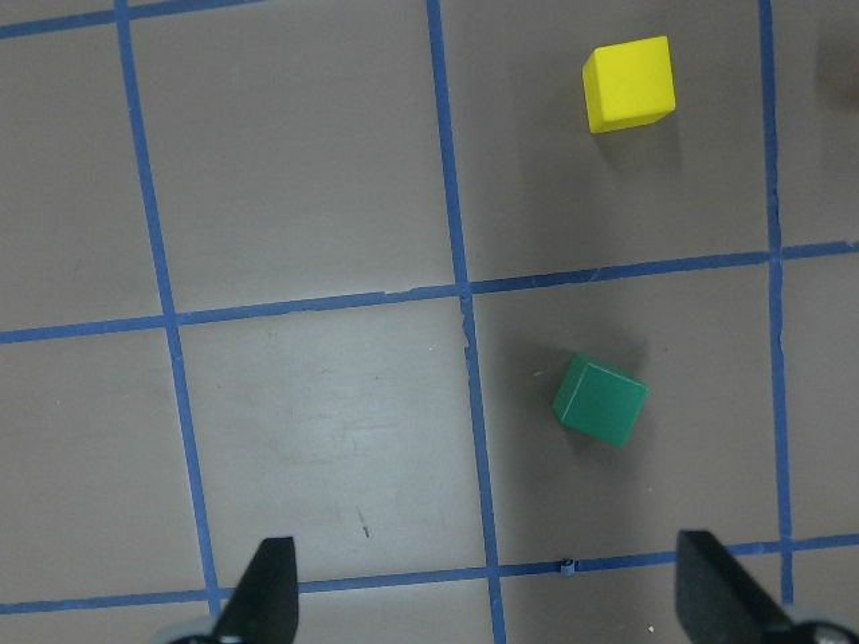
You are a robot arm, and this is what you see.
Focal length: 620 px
**Which side of the fingers is the green cube @ (597,401) on, and how far over? Measure in centimeters. Roughly is fine. Use signs: + is right.**
+10

**Approach-axis distance from fingertips to the green cube @ (597,401), please. Measure in centimeters. Roughly is fine.**
29

